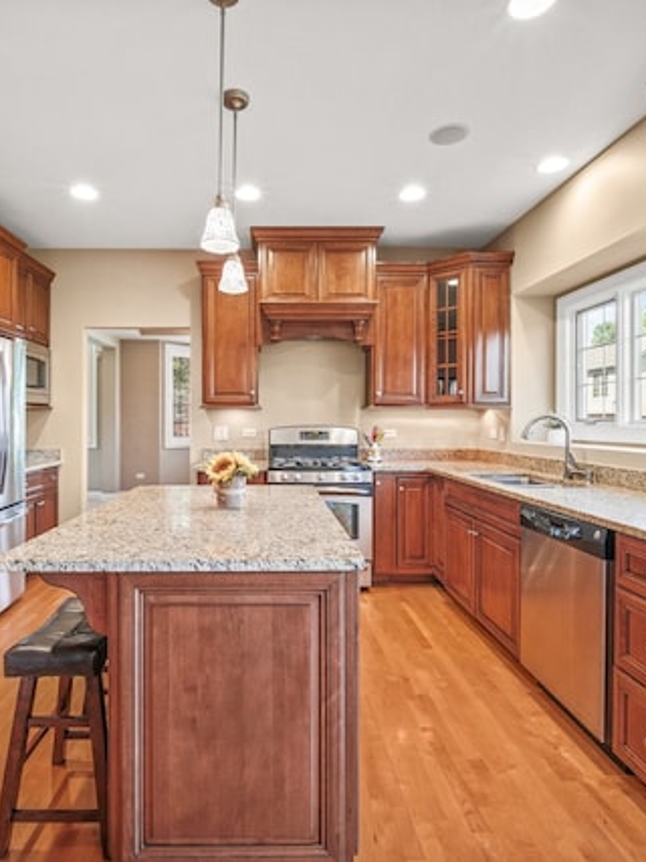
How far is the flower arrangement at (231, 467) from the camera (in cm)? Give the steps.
Edges: (205, 473), (254, 463)
True size: about 20.5 cm
Apparent size = sqrt((254 - 205)^2 + (473 - 463)^2) = 50 px
Focal length: about 540 px
Depth = focal length * true size / apparent size = 540 * 20.5 / 50 = 221.4 cm
